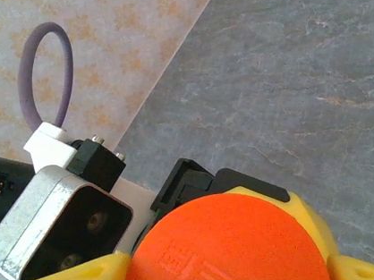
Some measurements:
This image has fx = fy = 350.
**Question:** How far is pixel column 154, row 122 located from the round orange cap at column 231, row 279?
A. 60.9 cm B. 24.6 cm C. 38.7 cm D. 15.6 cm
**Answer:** A

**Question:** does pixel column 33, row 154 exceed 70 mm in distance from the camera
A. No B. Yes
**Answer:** B

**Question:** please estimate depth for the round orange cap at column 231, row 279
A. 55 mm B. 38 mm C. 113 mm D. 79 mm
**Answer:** D

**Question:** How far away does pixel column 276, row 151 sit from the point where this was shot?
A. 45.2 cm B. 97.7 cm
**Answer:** A

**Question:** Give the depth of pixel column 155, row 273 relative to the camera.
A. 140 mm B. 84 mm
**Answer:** B

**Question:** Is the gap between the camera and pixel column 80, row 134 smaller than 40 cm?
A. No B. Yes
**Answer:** A

